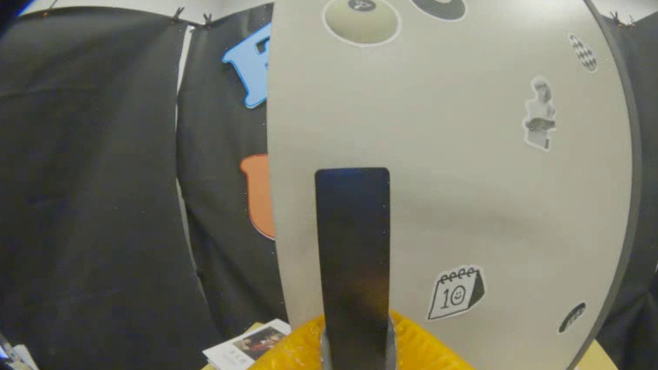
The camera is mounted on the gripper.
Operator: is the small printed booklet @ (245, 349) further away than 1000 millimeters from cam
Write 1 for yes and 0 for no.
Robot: 0
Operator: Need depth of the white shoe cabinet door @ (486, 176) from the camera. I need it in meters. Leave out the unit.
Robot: 0.169
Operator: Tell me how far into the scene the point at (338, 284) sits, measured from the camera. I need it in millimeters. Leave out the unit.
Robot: 118
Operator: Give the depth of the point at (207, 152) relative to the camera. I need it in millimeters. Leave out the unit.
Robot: 958
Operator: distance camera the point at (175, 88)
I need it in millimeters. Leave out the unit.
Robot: 967
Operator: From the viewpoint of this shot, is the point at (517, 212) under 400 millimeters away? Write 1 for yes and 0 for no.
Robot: 1
